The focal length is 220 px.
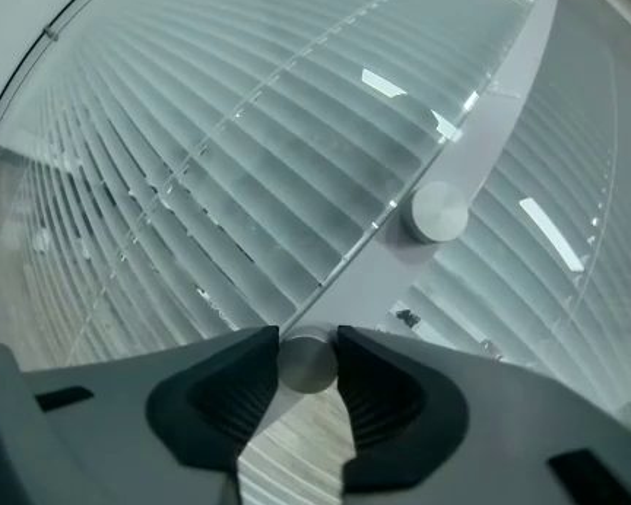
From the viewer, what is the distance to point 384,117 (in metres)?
0.16

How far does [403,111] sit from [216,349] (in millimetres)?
213

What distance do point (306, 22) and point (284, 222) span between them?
256mm

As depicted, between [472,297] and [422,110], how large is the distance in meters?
0.16

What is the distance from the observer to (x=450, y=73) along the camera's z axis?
5.27 inches

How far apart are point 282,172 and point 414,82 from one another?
0.15 m

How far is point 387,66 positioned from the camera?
0.538 ft

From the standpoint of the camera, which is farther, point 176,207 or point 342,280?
point 176,207

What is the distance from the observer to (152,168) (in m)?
0.17

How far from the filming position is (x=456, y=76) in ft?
0.44

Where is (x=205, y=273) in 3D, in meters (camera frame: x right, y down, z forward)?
(-0.081, 0.017, 0.153)

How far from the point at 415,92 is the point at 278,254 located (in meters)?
0.19

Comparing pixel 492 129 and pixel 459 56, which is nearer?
pixel 492 129

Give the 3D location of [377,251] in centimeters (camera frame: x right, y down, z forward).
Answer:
(3.2, 0.0, 11.3)

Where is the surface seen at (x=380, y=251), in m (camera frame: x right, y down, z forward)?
(0.034, 0.000, 0.113)

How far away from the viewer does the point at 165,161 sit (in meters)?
0.16

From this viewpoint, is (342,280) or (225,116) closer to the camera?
(342,280)

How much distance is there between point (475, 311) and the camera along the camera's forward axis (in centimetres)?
13.3

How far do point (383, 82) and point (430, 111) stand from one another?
0.168 feet

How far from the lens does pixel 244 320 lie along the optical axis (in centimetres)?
14.7

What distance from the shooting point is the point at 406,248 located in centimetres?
11.2
